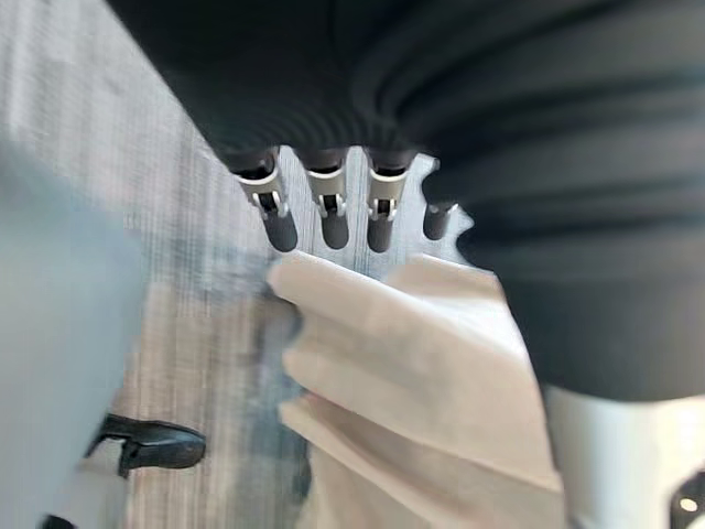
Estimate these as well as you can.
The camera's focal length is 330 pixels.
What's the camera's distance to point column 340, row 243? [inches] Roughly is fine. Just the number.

9

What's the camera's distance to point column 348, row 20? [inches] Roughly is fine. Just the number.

2

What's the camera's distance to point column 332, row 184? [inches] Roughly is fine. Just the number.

6

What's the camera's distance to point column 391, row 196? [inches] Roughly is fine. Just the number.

7

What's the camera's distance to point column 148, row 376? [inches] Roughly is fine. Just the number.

21

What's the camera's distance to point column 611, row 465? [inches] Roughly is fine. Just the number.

3

